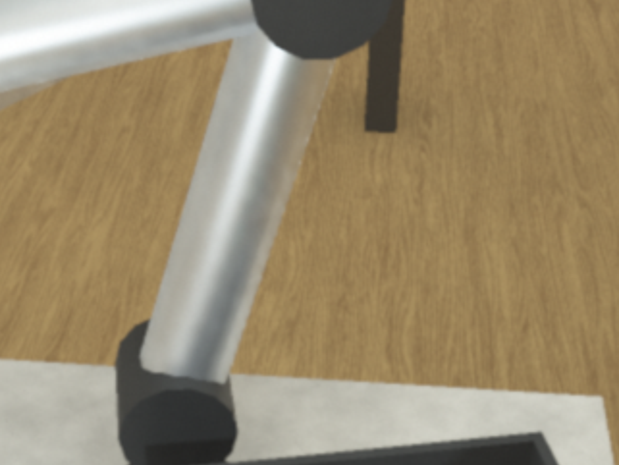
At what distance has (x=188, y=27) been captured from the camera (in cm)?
106.3

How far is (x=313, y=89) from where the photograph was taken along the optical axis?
110.5 centimetres

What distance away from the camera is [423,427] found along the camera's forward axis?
4.920 ft

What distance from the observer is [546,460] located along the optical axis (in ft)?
3.931
